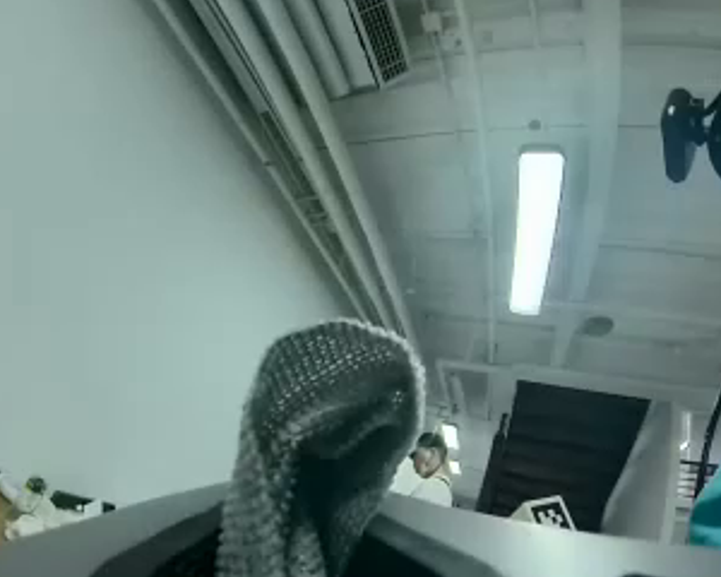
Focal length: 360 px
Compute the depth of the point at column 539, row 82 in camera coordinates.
140 centimeters
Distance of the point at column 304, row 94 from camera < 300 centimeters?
Yes
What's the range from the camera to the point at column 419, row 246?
247 centimeters
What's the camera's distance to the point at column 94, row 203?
103 centimeters
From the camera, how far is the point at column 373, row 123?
183 centimeters
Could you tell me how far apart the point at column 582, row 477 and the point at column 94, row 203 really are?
435 centimeters
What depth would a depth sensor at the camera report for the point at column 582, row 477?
316 centimeters
